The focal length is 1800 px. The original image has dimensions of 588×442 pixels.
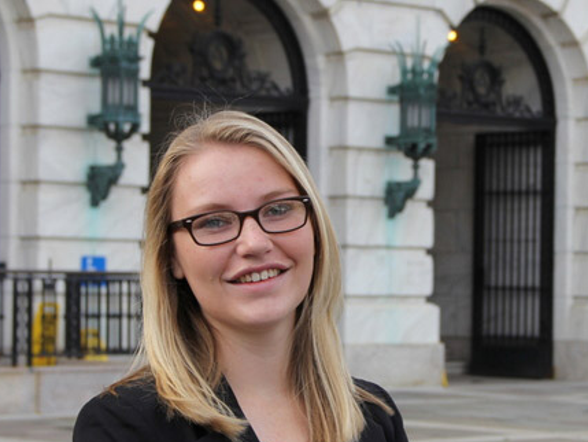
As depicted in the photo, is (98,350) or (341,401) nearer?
(341,401)

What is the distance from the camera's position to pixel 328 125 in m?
20.6

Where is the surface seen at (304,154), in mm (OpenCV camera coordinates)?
(127, -766, 20808)

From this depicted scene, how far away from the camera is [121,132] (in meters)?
18.1

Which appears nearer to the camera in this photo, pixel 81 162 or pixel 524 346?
pixel 81 162

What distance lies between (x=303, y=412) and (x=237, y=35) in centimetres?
1768

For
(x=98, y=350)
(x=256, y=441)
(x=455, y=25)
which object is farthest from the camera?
(x=455, y=25)

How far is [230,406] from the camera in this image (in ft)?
10.0

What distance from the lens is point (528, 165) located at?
23.0 m

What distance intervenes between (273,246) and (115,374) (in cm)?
1348

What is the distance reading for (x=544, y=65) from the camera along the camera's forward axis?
22.6 metres

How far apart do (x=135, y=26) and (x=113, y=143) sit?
1.24 meters

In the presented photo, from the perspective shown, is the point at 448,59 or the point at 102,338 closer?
the point at 102,338

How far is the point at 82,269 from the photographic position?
18.1 m

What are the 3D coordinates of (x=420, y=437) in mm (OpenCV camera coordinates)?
(1033, 1771, 14726)

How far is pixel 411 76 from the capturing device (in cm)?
2046

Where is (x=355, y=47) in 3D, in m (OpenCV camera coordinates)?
(0.70, -1.96, 20.39)

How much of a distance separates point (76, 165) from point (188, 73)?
258 cm

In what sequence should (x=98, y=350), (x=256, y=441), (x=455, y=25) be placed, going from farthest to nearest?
(x=455, y=25)
(x=98, y=350)
(x=256, y=441)

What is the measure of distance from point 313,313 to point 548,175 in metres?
19.7

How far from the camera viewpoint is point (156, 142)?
2363 cm

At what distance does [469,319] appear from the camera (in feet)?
78.0

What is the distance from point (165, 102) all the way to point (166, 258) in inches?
823
